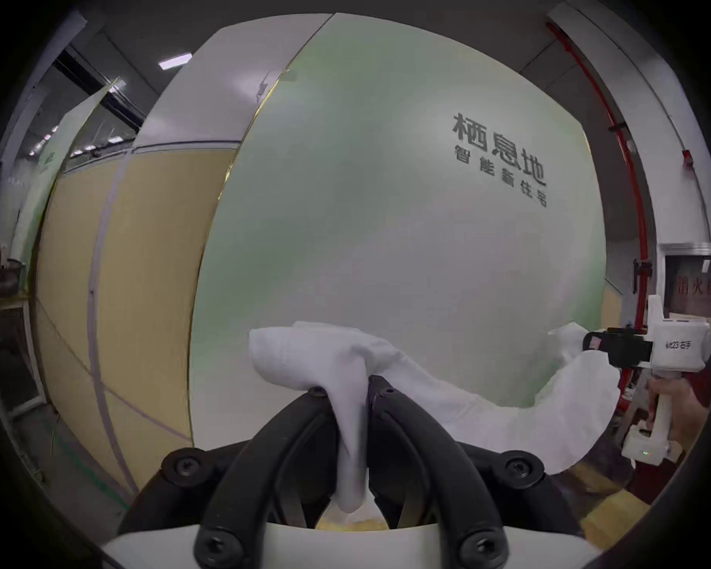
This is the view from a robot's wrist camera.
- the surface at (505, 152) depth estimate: 390 mm
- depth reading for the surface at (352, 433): 82 mm
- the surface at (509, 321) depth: 381 mm
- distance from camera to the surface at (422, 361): 362 mm
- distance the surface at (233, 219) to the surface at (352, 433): 375 mm
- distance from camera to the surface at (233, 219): 335 mm
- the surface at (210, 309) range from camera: 329 mm
